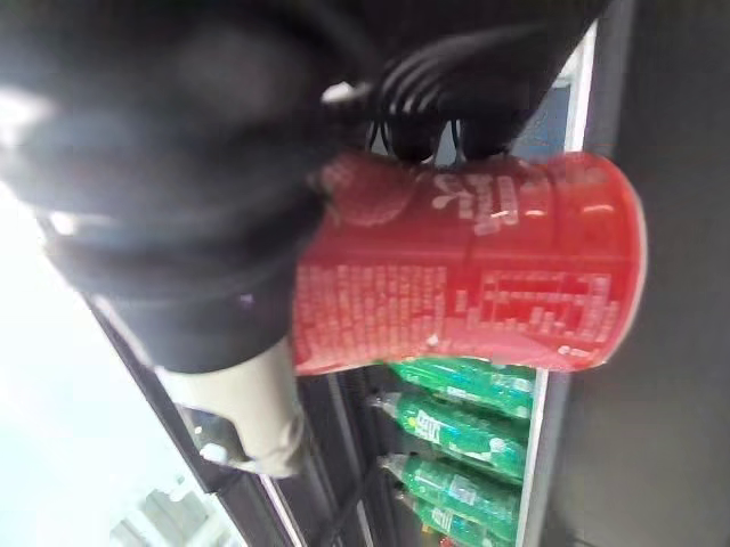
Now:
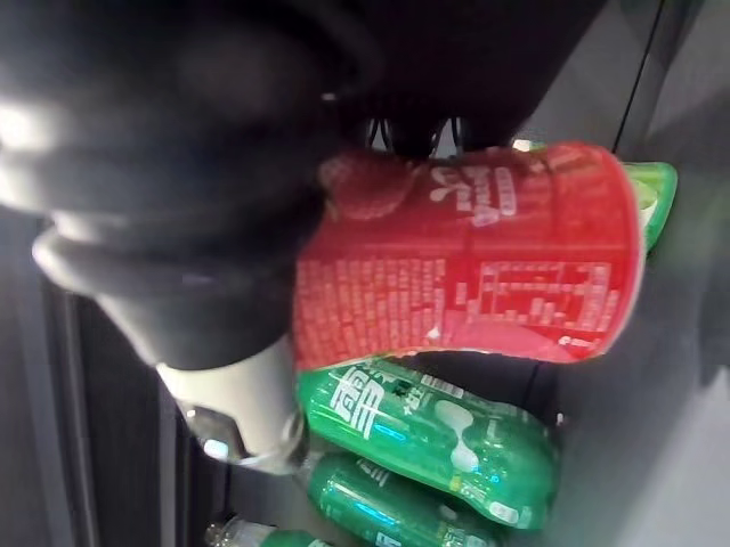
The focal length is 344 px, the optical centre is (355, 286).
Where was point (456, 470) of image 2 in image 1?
hidden
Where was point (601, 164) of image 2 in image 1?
moved
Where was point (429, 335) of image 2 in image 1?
moved
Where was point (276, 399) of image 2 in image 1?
on the gripper
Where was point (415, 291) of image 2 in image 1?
moved
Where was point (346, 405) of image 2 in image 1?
hidden
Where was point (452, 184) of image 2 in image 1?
moved
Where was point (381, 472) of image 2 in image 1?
hidden
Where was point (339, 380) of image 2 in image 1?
hidden
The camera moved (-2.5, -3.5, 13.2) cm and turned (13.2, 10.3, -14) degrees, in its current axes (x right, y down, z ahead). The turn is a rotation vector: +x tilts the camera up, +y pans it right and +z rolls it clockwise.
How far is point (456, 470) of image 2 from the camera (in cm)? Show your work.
In image 1: hidden, so can't triangulate
Estimated depth ≈ 19.4 cm
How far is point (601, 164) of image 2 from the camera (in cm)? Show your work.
In image 1: it moved, so can't triangulate
Estimated depth ≈ 7.5 cm
